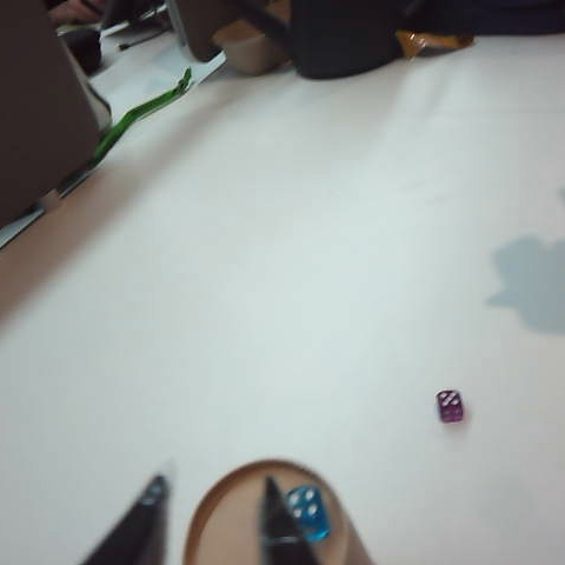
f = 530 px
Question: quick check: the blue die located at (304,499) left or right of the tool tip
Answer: right

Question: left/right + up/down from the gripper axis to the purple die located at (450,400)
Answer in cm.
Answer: 10.4 right, then 10.9 down

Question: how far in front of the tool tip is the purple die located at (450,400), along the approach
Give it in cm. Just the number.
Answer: 15.1

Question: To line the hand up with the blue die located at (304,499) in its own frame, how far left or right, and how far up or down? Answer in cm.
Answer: 2.1 right, then 6.0 down

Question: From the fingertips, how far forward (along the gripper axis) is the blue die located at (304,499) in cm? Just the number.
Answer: 4.9

